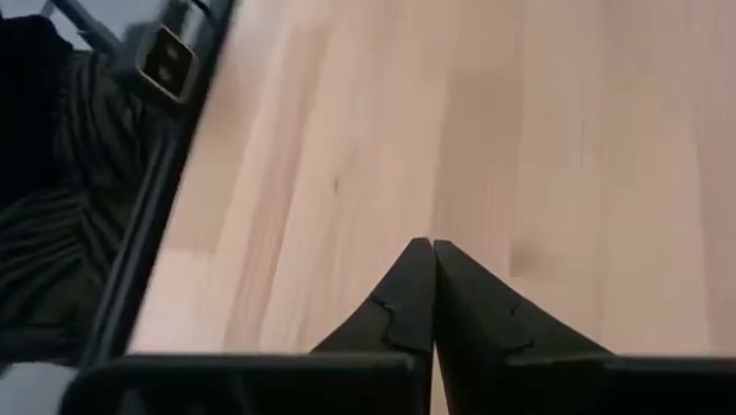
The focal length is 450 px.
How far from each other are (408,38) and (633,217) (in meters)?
0.187

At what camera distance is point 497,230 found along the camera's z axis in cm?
24.9

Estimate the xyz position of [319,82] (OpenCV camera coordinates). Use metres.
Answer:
(-0.034, -0.090, 0.321)

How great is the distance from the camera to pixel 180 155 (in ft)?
1.104

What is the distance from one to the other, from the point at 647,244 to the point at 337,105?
0.207 m

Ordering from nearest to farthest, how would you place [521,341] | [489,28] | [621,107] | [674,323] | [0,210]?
1. [521,341]
2. [674,323]
3. [621,107]
4. [489,28]
5. [0,210]

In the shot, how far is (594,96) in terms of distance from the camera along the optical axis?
0.841ft

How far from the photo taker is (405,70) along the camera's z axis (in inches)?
11.91

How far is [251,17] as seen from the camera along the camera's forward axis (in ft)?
1.200

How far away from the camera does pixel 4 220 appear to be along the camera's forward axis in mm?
586

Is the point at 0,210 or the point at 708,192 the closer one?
the point at 708,192

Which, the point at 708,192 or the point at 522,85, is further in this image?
the point at 522,85

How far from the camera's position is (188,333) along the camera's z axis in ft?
0.940

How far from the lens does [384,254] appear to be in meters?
0.264

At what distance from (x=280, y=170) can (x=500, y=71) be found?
0.159 m

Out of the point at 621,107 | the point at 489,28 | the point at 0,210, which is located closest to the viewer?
the point at 621,107

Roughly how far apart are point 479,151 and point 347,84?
10.8cm

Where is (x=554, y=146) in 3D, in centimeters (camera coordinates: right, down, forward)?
(10.9, -3.5, 25.4)

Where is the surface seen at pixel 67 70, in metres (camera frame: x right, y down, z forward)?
(-0.414, -0.190, 0.629)

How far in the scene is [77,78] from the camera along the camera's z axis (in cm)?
62.4

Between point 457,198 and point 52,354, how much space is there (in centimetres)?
59.2

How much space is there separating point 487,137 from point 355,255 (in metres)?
0.107

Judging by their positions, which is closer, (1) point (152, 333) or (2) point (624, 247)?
(2) point (624, 247)
